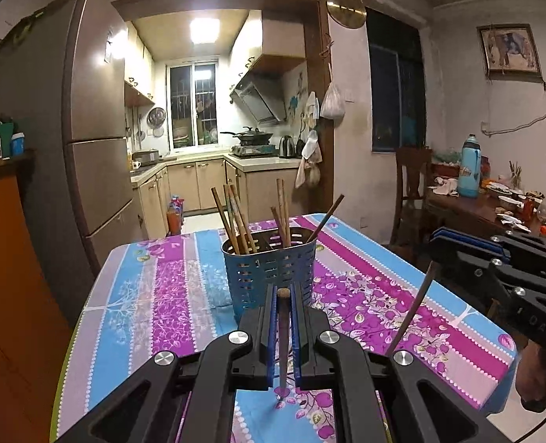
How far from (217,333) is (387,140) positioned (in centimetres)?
200.2

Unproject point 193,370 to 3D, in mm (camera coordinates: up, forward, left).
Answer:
(-50, 67, 27)

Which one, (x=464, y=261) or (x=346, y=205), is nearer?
(x=464, y=261)

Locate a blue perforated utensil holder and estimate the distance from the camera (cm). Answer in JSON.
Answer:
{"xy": [269, 273], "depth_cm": 35.6}

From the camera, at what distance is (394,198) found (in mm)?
1953

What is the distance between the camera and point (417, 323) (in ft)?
1.145

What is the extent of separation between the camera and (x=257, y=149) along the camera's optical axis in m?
2.274

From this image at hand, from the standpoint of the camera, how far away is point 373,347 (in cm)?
31.8

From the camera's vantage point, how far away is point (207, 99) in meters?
3.275

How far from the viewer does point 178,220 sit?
2691 millimetres

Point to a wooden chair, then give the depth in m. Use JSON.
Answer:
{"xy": [413, 195], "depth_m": 1.880}

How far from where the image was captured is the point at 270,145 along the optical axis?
2.310 meters

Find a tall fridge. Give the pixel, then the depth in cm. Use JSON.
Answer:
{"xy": [90, 136], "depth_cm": 71.4}

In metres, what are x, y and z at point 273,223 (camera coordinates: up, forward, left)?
(-0.007, 0.818, -0.002)

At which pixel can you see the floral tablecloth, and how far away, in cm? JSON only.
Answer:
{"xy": [157, 293], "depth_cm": 46.8}

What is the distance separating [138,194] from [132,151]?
1.737m

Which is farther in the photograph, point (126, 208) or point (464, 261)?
point (126, 208)

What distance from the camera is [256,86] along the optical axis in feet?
6.934

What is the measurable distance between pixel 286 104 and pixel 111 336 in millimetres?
2382

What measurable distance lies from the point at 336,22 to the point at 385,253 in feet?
5.566

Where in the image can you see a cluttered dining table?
(499, 206)

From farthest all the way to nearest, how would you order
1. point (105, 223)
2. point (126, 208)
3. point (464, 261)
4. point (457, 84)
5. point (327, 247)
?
1. point (457, 84)
2. point (126, 208)
3. point (105, 223)
4. point (327, 247)
5. point (464, 261)

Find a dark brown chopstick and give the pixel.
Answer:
(283, 344)
